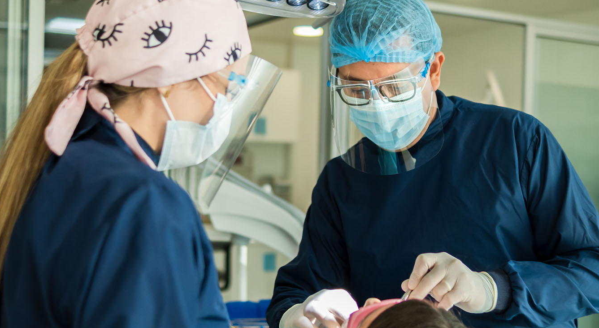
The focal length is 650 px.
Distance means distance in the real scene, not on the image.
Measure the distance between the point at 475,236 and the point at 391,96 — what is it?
0.31 meters

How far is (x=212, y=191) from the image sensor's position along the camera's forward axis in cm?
127

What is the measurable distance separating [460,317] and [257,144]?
515cm

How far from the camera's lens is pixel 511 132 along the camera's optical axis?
47.9 inches

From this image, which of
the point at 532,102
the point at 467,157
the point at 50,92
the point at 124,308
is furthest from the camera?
the point at 532,102

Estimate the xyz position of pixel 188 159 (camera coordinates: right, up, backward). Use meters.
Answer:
(-0.14, 0.01, -0.86)

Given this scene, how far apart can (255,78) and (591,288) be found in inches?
26.5

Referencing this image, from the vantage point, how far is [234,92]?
87cm

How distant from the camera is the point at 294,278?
1343 millimetres

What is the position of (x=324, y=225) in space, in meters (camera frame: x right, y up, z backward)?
(0.05, -0.13, -1.36)

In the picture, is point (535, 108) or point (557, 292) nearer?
point (557, 292)

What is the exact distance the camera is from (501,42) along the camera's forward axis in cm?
500

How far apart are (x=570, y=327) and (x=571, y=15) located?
4.09 meters

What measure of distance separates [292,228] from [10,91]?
98 centimetres

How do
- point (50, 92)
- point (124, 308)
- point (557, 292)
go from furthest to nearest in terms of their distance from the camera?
point (557, 292) > point (50, 92) > point (124, 308)

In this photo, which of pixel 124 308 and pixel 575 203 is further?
pixel 575 203

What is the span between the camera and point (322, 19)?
1325mm

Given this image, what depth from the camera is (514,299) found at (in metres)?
1.04

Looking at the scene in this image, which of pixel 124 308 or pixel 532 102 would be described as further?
pixel 532 102

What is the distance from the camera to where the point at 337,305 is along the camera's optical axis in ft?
3.49

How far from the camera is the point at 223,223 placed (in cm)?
220

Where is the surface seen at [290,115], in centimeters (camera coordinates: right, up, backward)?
(-8, 44, -600)

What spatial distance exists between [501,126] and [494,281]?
328 mm
